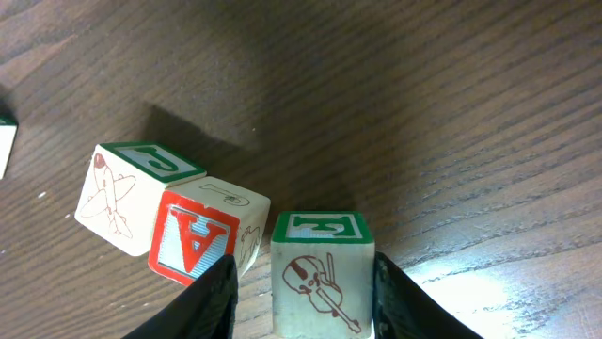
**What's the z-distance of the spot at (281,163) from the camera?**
0.121 meters

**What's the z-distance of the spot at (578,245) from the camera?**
0.100 meters

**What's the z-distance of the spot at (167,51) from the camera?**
0.127 meters

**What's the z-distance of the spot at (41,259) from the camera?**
0.156 meters

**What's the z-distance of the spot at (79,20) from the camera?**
0.136 meters

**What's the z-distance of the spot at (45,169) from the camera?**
0.149 meters

